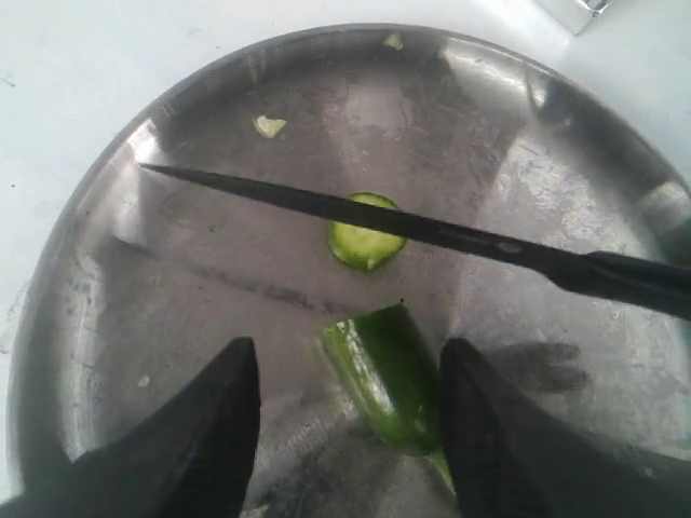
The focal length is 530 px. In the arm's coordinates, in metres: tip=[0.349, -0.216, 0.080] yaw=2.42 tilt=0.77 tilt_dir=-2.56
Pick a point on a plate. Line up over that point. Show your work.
Plate: at (108, 281)
Going straight down, the gripper lands at: (305, 397)
Gap right in the image ≈ -0.064 m
Gap up in the image ≈ 0.035 m
Image right, in the arm's axes = (cos(yaw), sin(yaw)) = (cos(2.42), sin(2.42)) = (-0.751, 0.661)
Image up, in the arm's axes = (-sin(yaw), cos(yaw)) = (-0.661, -0.751)
Move = gap right × image right + gap up × image up = -0.064 × (-0.751, 0.661) + 0.035 × (-0.661, -0.751) = (0.025, -0.069) m
Target = tip + move = (0.349, -0.216) + (0.025, -0.069) = (0.374, -0.285) m
Length of the move = √(0.025² + (-0.069)²) = 0.073 m
Lined up before the move (within 0.02 m)? 0.073 ≥ 0.02, so no
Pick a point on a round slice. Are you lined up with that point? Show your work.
Round slice: at (365, 233)
Going straight down, the gripper lands at: (305, 397)
Gap right in the image ≈ 0.018 m
Gap up in the image ≈ 0.054 m
Image right, in the arm's axes = (cos(yaw), sin(yaw)) = (cos(2.42), sin(2.42)) = (-0.751, 0.661)
Image up, in the arm's axes = (-sin(yaw), cos(yaw)) = (-0.661, -0.751)
Move = gap right × image right + gap up × image up = 0.018 × (-0.751, 0.661) + 0.054 × (-0.661, -0.751) = (-0.049, -0.029) m
Target = tip + move = (0.349, -0.216) + (-0.049, -0.029) = (0.300, -0.245) m
Length of the move = √((-0.049)² + (-0.029)²) = 0.057 m
Lined up (within 0.02 m)? 0.057 ≥ 0.02, so no
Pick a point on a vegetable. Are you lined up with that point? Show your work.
Vegetable: at (389, 372)
Going straight down, the gripper lands at: (305, 397)
Gap right in the image ≈ 0.019 m
Gap up in the image ≈ 0.005 m
Image right, in the arm's axes = (cos(yaw), sin(yaw)) = (cos(2.42), sin(2.42)) = (-0.751, 0.661)
Image up, in the arm's axes = (-sin(yaw), cos(yaw)) = (-0.661, -0.751)
Move = gap right × image right + gap up × image up = 0.019 × (-0.751, 0.661) + 0.005 × (-0.661, -0.751) = (-0.018, 0.009) m
Target = tip + move = (0.349, -0.216) + (-0.018, 0.009) = (0.331, -0.207) m
Length of the move = √((-0.018)² + 0.009²) = 0.02012 m
Lined up (within 0.02 m)? 0.02012 ≥ 0.02, so no
